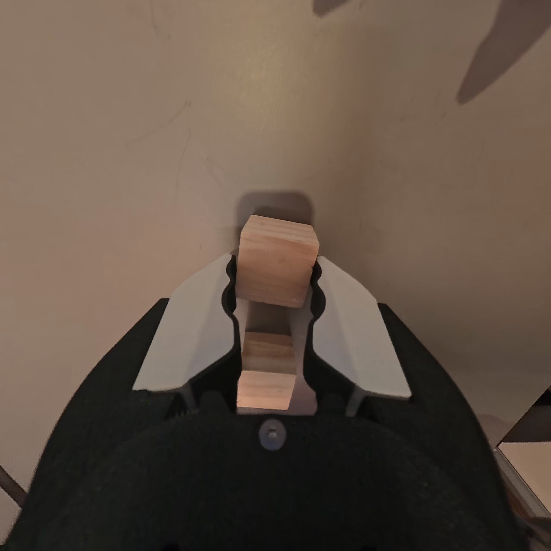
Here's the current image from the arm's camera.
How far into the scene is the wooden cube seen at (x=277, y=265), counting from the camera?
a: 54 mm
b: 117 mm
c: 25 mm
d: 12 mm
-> b
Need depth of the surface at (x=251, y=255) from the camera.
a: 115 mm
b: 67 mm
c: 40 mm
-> a
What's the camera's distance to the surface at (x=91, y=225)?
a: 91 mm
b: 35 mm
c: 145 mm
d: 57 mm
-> c
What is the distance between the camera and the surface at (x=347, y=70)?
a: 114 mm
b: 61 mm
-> a
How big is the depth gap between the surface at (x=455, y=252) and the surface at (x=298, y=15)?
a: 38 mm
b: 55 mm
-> b
